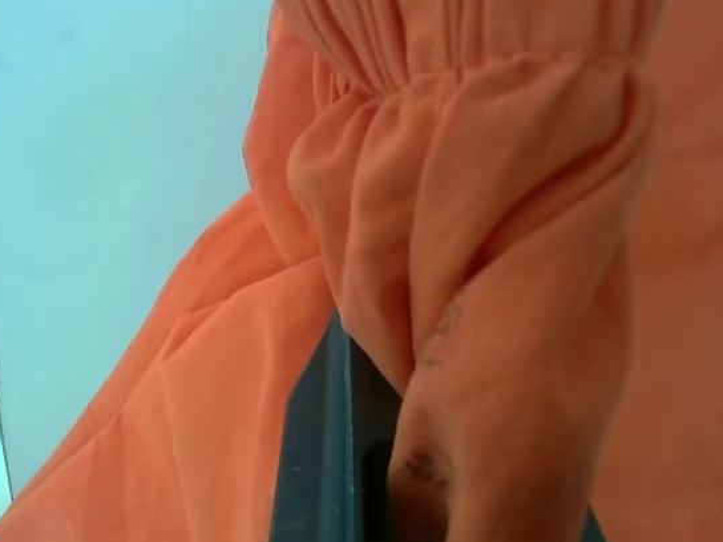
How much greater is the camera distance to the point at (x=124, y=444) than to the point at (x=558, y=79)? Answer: I'd say 64 mm.
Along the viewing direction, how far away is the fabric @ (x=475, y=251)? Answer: The fabric @ (x=475, y=251) sits about 62 mm away.
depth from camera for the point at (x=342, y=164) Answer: Looks like 72 mm.
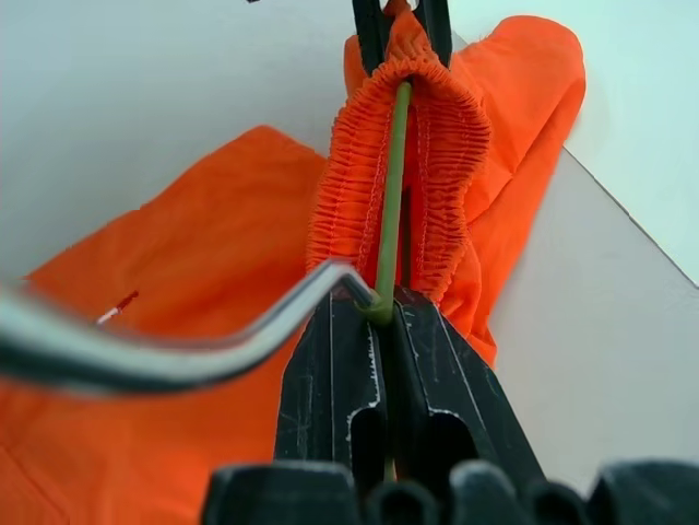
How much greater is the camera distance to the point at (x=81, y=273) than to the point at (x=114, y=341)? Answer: I'd say 191 mm.
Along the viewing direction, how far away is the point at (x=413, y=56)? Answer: The point at (x=413, y=56) sits about 123 mm away.
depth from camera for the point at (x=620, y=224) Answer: Looks like 271 mm.
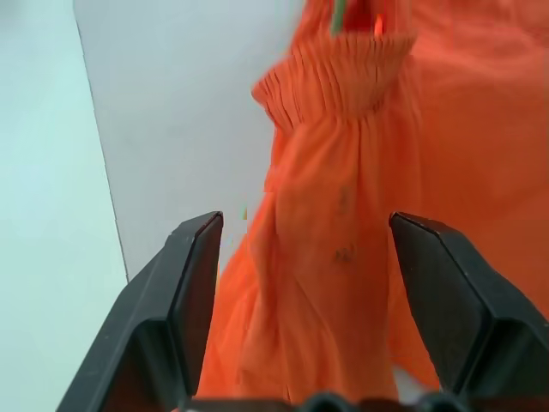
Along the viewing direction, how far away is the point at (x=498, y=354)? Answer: The point at (x=498, y=354) sits about 63 mm away.
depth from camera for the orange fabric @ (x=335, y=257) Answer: Looks like 97 mm.
